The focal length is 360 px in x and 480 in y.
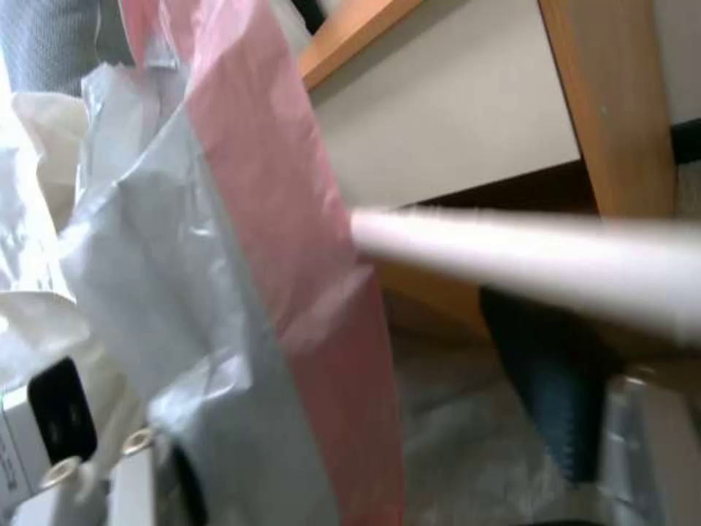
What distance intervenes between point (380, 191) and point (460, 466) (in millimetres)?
330

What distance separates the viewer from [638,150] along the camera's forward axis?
0.41 metres

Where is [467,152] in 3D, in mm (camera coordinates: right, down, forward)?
(113, -83, 346)

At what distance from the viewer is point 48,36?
518mm

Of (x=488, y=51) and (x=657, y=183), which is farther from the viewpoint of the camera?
(x=657, y=183)

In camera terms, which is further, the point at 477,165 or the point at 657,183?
the point at 657,183

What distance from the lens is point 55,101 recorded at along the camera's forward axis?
334mm

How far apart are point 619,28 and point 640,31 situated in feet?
0.37

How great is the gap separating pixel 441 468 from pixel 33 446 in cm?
51.0

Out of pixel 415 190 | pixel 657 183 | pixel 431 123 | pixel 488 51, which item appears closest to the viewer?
pixel 488 51

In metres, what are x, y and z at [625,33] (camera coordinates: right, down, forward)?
(0.303, -0.193, 0.391)

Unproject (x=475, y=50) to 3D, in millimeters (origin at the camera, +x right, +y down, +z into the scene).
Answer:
(99, -130, 285)

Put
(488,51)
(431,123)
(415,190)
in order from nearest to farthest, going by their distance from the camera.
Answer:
(488,51), (431,123), (415,190)

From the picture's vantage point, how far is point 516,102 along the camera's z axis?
298 millimetres

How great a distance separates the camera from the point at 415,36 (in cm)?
29.6

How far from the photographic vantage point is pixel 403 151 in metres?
0.38

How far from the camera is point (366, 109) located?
36.6 centimetres

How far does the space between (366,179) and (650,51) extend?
1.390 ft

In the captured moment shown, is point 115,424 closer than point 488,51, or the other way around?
point 488,51

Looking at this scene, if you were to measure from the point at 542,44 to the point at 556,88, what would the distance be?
31 millimetres

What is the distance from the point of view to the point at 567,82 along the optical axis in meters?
0.28

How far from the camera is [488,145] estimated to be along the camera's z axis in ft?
1.09

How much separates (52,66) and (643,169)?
80.3cm
